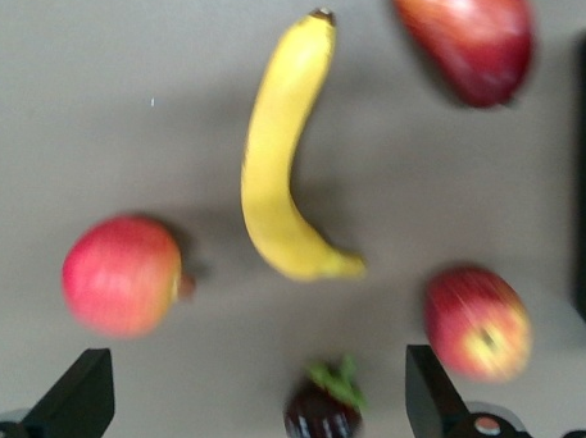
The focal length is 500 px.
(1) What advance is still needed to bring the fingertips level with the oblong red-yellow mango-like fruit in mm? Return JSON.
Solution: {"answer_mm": 119}
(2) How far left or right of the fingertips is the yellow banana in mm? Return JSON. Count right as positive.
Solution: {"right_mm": 6}
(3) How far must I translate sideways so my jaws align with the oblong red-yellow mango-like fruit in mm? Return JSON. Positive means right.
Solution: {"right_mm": 102}
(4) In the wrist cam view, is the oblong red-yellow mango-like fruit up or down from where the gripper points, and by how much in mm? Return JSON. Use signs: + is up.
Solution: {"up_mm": 143}
